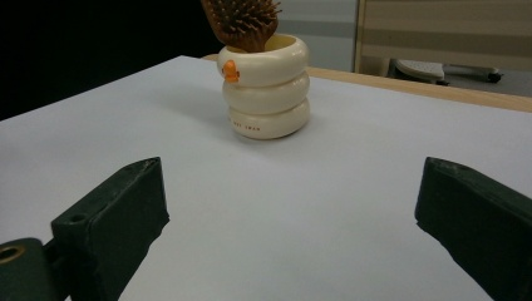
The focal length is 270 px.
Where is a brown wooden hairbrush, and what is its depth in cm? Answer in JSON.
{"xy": [242, 19], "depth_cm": 29.0}
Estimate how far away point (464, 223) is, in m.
0.075
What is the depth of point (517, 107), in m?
0.351
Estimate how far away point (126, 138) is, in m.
0.358
